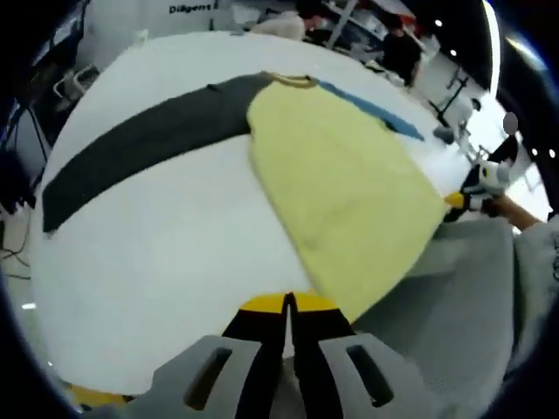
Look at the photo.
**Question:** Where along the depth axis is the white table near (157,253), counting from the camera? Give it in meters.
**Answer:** About 0.13 m.

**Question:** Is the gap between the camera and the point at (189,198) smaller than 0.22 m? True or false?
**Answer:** True.

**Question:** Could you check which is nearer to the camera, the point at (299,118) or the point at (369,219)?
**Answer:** The point at (369,219).

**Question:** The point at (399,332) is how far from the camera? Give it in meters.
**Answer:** About 0.16 m.

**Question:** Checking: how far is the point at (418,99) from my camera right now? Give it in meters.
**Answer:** About 1.26 m.

